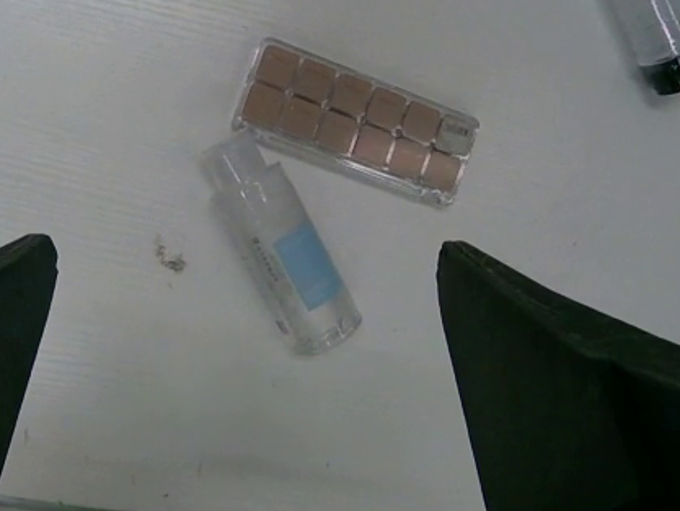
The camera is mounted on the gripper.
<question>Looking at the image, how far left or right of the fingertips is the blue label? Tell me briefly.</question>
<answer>Around 2.3 centimeters to the right.</answer>
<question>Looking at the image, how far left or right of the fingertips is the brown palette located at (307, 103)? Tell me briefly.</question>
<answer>Around 2.6 centimeters to the right.</answer>
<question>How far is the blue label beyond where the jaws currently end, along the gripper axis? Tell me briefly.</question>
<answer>Estimated 8.6 centimeters.</answer>
